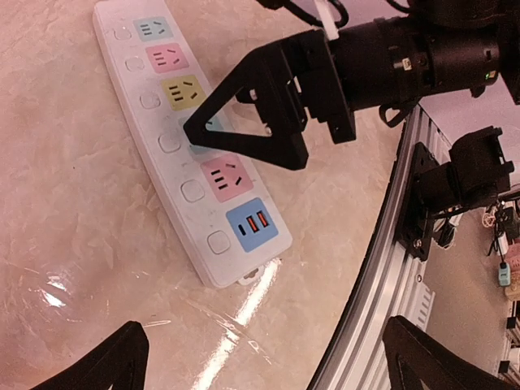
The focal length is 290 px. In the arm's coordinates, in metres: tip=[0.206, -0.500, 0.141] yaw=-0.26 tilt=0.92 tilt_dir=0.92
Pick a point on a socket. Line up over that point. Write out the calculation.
Socket: pixel (249, 219)
Where the gripper would land: (188, 317)
Offset right in the picture ≈ 0.039 m
Offset up in the picture ≈ 0.076 m
Picture right, in the arm's axes = (cos(yaw), sin(yaw)) = (cos(-0.26), sin(-0.26)) = (0.966, -0.257)
Picture up, in the arm's axes = (-sin(yaw), cos(yaw)) = (0.257, 0.966)
Move = offset right * picture right + offset up * picture up = 0.039 * (0.966, -0.257) + 0.076 * (0.257, 0.966) = (0.057, 0.063) m
New position = tip + move = (0.206, -0.500) + (0.057, 0.063) = (0.263, -0.437) m
Length of the move = sqrt(0.057^2 + 0.063^2) = 0.085 m
Lined up already (within 0.02 m)? 0.085 >= 0.02, so no
